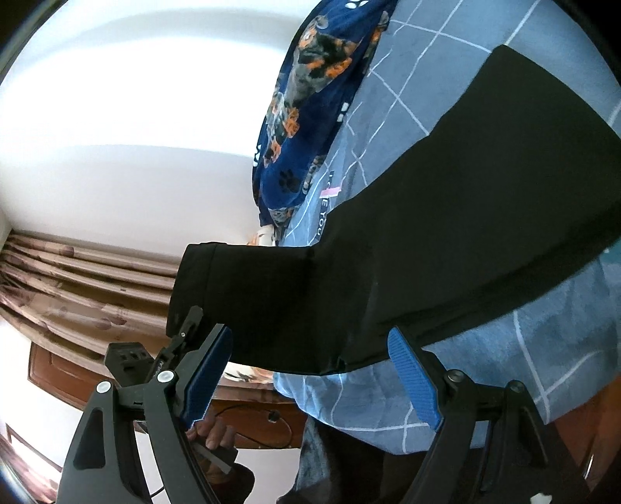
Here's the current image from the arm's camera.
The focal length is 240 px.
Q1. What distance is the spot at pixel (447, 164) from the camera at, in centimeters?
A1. About 16.3 centimeters.

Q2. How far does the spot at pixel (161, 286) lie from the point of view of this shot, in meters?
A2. Roughly 1.110 meters from the viewpoint.

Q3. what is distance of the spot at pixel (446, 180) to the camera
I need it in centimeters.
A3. 16.5 centimeters.

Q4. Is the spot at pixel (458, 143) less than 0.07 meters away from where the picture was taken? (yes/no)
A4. No

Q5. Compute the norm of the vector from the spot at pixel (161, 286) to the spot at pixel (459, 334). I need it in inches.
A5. 52.2 inches

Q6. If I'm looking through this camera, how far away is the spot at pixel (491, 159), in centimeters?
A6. It's 11.9 centimeters away.

